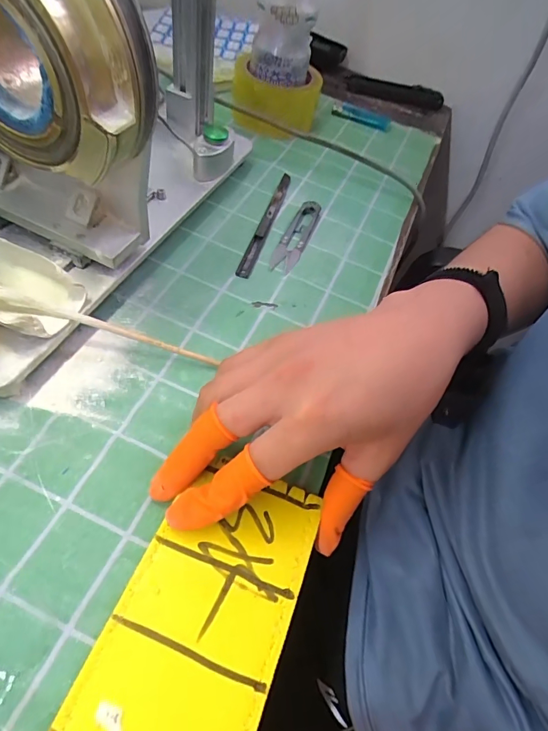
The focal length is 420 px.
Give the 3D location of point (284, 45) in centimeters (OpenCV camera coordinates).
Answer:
(1.0, -31.8, 42.2)

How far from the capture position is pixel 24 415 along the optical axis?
0.847 ft

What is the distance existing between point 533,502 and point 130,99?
1.067 ft

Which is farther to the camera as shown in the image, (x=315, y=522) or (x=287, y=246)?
(x=287, y=246)

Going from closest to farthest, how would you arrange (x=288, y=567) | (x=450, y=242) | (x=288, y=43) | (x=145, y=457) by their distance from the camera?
(x=288, y=567), (x=145, y=457), (x=288, y=43), (x=450, y=242)

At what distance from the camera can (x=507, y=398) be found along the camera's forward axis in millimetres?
296

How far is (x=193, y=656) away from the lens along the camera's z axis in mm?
195

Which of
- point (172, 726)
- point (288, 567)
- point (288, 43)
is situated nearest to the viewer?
point (172, 726)

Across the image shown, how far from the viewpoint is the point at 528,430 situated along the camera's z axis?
27.9cm

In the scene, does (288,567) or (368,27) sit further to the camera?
(368,27)

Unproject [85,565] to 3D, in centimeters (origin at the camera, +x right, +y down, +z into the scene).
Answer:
(-9.8, 10.3, 22.0)

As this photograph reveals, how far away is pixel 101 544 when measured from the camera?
227 millimetres

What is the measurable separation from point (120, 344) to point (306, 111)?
35.0cm

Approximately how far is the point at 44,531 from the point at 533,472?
29.0 centimetres

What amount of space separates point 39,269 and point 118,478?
6.08 inches

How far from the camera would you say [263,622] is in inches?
8.21

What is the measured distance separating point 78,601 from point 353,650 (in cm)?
19.9

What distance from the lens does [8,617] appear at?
201mm

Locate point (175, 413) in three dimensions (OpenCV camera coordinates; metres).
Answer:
(-0.064, 0.031, 0.277)

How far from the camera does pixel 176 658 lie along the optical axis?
0.638 ft

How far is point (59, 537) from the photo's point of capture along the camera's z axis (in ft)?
0.740

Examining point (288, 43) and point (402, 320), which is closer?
point (402, 320)
